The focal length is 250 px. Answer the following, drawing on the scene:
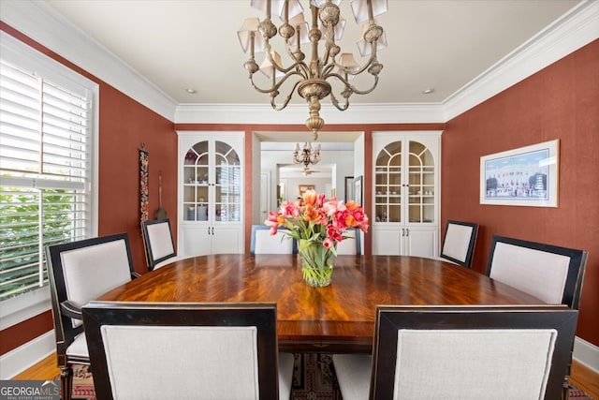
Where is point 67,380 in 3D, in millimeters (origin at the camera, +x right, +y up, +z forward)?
(-1140, -889, 1233)

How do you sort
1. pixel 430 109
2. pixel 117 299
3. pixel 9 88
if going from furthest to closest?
pixel 430 109 → pixel 9 88 → pixel 117 299

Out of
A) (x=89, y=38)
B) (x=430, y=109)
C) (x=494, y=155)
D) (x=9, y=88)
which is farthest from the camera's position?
(x=430, y=109)

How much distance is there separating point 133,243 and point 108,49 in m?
1.89

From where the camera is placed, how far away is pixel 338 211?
1.20m

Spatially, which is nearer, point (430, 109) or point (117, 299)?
point (117, 299)

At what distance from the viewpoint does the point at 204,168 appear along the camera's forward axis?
147 inches

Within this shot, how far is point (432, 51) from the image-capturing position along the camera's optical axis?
2.24 metres

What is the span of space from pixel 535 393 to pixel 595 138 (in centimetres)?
203

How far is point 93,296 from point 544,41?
365cm

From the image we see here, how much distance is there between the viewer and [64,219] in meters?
1.93

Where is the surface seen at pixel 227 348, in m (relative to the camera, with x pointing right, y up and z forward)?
(-0.17, -0.35, 0.59)

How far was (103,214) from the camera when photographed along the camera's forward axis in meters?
2.31

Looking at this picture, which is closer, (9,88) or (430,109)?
(9,88)

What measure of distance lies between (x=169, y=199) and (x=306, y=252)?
291 cm

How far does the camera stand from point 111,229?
2.42m

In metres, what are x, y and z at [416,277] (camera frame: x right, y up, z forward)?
(0.69, -0.46, 1.49)

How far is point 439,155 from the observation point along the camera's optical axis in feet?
11.7

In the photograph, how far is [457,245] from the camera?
98.3 inches

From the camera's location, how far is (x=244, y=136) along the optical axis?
3637 millimetres

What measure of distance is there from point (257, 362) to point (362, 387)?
62 cm

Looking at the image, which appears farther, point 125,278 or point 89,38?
point 89,38

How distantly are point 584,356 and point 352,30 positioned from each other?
2944 mm
